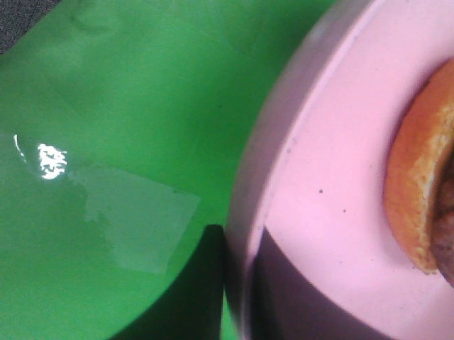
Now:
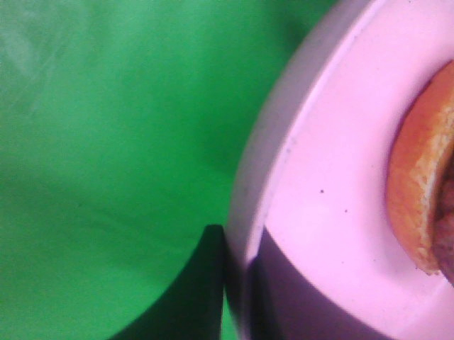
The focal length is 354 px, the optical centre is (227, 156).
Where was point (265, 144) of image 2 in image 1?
moved
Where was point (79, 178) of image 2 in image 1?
hidden
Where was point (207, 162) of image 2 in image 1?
hidden
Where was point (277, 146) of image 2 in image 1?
moved
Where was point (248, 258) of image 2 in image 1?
moved
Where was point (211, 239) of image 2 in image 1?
on the gripper
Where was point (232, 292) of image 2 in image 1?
on the gripper
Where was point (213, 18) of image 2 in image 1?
out of view
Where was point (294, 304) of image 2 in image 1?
on the gripper
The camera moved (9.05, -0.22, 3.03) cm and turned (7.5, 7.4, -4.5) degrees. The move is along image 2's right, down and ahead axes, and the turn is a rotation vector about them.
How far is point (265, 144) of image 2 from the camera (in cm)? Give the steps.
Same point in image 1: it moved, so can't triangulate
Estimated depth ≈ 9.0 cm
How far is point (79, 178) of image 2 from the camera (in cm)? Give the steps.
Same point in image 1: hidden, so can't triangulate
Estimated depth ≈ 20.0 cm
